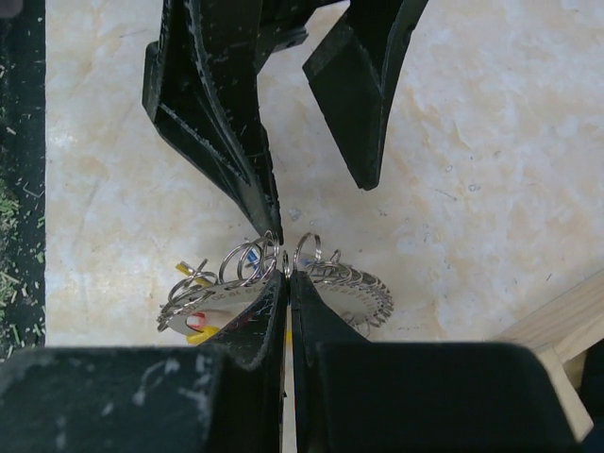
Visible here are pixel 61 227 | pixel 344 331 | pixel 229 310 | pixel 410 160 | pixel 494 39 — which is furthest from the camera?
pixel 494 39

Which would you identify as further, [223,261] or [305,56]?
[305,56]

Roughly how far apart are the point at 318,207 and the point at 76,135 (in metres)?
0.174

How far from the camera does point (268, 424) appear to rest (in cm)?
6.1

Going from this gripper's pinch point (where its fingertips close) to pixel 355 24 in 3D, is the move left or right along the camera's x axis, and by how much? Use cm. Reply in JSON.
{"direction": "right", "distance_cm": 2.7}

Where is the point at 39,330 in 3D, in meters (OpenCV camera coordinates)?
(-0.172, 0.066, 0.239)

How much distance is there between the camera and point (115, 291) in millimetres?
237

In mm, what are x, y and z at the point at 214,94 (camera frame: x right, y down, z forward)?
(-27, -42, 114)

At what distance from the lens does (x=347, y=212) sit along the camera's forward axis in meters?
0.270

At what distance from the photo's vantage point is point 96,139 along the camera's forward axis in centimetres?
25.3

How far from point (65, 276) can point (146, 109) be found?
0.452 feet

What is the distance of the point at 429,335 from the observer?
26.3cm

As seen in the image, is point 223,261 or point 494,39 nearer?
point 223,261

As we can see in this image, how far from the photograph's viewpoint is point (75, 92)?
25.6 cm

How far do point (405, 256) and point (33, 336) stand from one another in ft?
0.845

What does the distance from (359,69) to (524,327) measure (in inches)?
8.46

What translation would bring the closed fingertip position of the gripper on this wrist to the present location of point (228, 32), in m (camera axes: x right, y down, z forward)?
(-0.016, -0.073, -0.050)

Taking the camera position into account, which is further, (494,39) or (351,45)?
(494,39)

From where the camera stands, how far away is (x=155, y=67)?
0.428 ft

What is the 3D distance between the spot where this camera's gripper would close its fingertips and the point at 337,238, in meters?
0.121

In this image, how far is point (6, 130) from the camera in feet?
0.850

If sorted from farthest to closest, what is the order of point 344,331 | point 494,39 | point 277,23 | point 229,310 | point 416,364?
point 494,39 > point 229,310 > point 277,23 > point 344,331 > point 416,364

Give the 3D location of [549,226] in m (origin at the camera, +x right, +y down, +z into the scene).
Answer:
(0.200, -0.002, 0.295)

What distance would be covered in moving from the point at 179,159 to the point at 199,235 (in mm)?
56

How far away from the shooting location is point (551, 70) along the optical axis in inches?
12.77

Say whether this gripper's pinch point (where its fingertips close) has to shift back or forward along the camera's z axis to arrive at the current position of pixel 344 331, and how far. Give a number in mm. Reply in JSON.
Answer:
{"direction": "back", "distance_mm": 62}

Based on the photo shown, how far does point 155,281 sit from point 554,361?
25.2 cm
